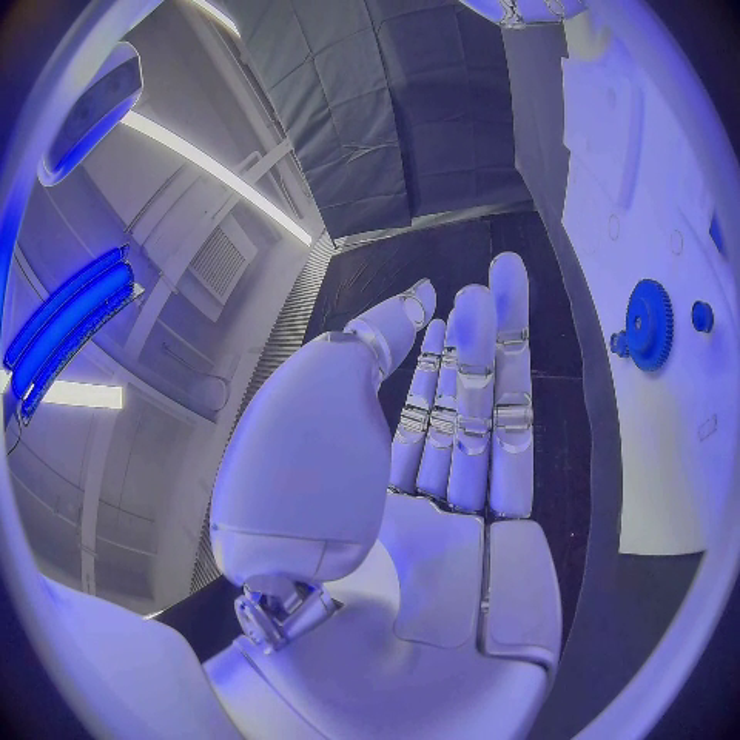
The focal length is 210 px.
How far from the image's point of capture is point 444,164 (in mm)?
826

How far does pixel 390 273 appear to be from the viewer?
1104mm

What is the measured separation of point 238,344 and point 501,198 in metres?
2.125

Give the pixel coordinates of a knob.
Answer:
(648, 324)

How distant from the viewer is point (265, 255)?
185.6cm

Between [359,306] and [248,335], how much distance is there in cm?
120.0

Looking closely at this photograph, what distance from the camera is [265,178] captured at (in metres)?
1.743

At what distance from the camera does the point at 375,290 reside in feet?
3.598

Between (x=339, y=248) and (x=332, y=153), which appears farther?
(x=339, y=248)

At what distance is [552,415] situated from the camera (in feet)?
1.908

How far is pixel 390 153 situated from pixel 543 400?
3.526 feet

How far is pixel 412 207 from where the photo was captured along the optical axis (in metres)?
1.067

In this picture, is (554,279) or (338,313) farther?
(338,313)

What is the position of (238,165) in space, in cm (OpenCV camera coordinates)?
(-115.4, -139.7, 123.6)

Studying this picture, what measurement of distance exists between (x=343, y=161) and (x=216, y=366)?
5.174 ft

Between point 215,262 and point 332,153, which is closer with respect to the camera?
point 332,153

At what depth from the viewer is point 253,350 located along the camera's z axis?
166.7 cm

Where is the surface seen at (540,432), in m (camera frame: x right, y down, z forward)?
(0.578, 0.171, 0.586)
